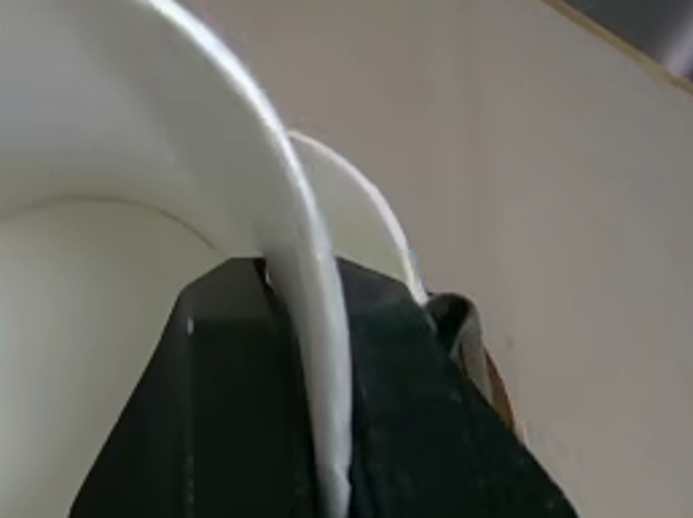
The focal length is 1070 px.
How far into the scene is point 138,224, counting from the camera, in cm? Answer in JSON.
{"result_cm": 13.5}

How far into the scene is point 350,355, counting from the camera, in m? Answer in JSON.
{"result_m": 0.070}

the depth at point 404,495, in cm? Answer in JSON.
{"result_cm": 6.3}

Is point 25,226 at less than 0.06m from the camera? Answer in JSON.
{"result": false}

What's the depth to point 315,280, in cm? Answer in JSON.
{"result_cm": 7.2}

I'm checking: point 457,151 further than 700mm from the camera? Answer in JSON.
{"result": false}

